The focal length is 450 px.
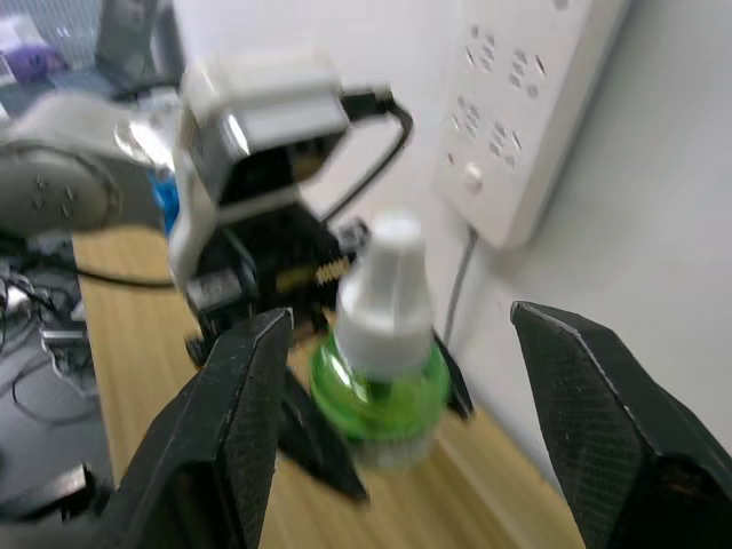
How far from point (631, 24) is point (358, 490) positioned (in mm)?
239

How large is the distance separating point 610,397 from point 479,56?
235mm

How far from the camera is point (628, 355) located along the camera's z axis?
7.3 cm

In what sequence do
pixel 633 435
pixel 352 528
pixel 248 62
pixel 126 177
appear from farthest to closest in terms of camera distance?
pixel 352 528, pixel 126 177, pixel 248 62, pixel 633 435

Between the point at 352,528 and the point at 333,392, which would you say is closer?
the point at 333,392

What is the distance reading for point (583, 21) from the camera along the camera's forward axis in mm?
200

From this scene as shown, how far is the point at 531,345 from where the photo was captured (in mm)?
99

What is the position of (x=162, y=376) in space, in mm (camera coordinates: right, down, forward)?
(-198, 104, 436)

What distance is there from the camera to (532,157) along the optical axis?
0.24 metres

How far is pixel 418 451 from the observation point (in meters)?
0.15

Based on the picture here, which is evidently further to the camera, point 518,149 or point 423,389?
point 518,149

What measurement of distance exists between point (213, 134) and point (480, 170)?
0.20 m

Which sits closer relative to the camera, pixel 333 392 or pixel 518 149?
pixel 333 392

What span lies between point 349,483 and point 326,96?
115 millimetres

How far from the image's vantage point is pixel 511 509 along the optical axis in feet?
1.14

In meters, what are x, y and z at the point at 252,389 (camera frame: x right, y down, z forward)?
(-0.018, 0.019, 0.072)

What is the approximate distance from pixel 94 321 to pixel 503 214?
444 mm

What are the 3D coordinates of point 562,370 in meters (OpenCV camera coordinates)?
(0.037, 0.018, 0.082)

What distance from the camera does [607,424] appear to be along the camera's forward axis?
6.7cm

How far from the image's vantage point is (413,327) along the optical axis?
125 mm

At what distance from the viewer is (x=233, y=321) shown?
16.6cm

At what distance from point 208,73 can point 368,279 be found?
7.0cm

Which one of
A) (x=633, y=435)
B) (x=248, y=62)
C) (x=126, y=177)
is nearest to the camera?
(x=633, y=435)
